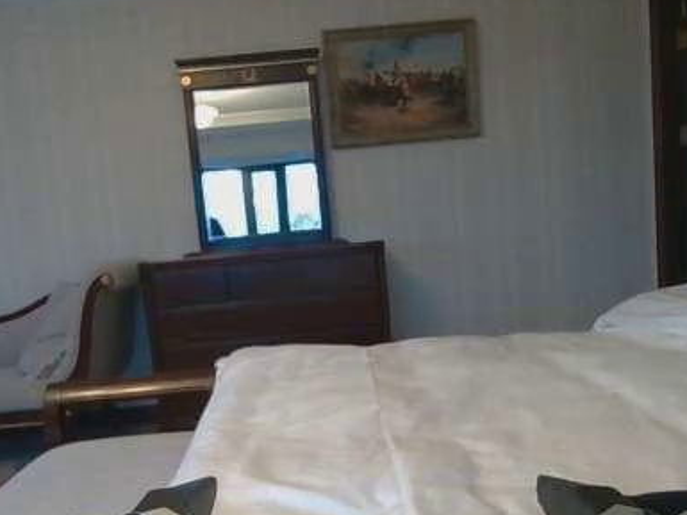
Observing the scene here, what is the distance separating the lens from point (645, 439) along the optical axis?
86.9cm

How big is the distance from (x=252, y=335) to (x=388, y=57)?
163.6 cm

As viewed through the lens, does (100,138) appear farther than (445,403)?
Yes

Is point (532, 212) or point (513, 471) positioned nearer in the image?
point (513, 471)

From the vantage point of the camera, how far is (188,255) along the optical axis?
344.6cm

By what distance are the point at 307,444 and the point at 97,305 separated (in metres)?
2.352

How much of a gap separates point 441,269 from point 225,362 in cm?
222.6

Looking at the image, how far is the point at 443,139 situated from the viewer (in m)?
3.854

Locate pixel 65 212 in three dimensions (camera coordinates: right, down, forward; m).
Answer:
(-1.470, -0.232, 3.752)

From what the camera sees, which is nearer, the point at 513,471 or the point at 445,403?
the point at 513,471

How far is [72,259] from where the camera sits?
375.5 centimetres

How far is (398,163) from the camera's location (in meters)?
3.842

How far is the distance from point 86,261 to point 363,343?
156.4 centimetres

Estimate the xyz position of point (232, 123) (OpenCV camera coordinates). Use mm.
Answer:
(-575, -690, 3757)

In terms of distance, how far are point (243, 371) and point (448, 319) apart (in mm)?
2416

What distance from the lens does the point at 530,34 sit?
12.702 ft

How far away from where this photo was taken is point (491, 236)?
152.79 inches

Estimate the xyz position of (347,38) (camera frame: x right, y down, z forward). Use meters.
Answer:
(0.019, -1.134, 3.796)

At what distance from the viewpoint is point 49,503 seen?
1311 millimetres

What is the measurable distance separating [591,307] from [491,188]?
874 mm

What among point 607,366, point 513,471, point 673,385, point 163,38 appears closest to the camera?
point 513,471

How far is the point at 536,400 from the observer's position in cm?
108.9

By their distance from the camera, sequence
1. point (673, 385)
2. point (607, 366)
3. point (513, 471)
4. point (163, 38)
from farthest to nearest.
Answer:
point (163, 38)
point (607, 366)
point (673, 385)
point (513, 471)
